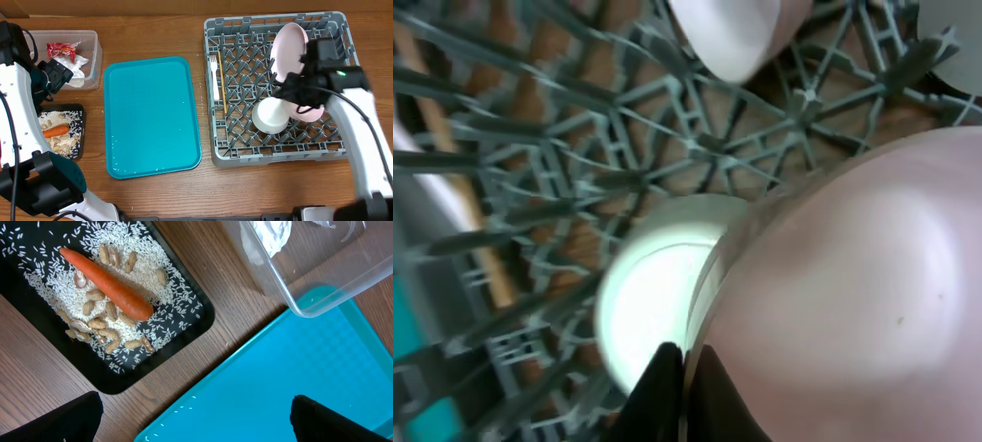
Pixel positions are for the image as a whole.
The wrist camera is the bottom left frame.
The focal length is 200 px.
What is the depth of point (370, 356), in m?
0.314
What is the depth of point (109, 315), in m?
0.266
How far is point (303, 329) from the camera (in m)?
0.298
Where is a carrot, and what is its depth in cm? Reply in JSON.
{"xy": [107, 282], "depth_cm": 24.5}
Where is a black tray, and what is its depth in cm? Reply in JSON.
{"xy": [195, 313], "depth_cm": 28.1}
